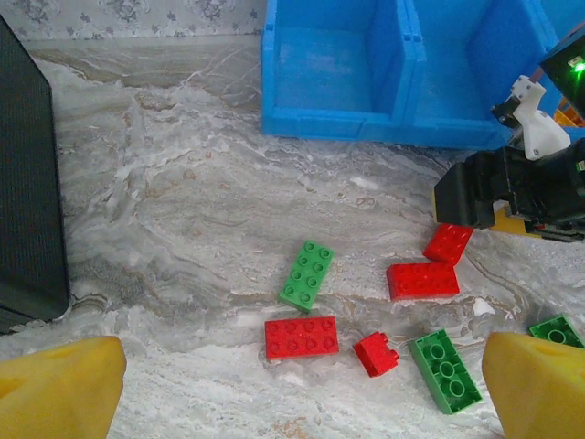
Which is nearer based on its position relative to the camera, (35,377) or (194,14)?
(35,377)

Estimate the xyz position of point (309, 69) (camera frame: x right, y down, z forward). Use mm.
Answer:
(17, -206, 491)

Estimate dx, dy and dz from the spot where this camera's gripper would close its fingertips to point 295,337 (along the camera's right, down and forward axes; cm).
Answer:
(-0.2, 6.9, 22.3)

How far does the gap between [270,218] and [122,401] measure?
21.4cm

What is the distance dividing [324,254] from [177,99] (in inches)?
11.04

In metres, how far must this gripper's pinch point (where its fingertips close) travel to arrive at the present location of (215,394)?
0.255

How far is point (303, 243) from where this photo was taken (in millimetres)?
378

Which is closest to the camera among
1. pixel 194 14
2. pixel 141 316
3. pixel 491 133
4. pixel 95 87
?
pixel 141 316

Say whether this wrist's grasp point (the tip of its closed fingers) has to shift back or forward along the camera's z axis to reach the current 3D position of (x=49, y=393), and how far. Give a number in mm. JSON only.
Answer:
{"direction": "back", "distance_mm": 26}

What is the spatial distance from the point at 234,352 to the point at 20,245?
0.626 feet

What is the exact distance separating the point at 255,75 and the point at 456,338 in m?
0.402

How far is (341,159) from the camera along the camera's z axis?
0.431 metres

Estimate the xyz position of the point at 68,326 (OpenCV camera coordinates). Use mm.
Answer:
(-209, 98, 324)

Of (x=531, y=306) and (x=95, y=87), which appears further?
(x=95, y=87)

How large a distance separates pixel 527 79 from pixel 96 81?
0.490 meters

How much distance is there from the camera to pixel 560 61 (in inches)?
8.89

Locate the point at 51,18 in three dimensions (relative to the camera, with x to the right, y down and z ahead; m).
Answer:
(-0.336, -0.276, 0.486)

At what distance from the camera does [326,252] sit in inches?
13.92

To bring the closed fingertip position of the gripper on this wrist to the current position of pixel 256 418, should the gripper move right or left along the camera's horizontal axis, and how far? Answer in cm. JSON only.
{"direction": "left", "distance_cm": 3.6}

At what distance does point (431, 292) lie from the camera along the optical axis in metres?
0.345

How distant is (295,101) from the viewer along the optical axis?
46.2cm

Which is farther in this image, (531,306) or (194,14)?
(194,14)

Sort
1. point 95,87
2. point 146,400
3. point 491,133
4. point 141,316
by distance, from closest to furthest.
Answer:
point 146,400 < point 141,316 < point 491,133 < point 95,87

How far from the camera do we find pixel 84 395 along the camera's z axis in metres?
0.078

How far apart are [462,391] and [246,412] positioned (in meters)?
0.185

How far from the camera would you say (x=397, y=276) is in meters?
0.350

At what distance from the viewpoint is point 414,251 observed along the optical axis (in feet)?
1.257
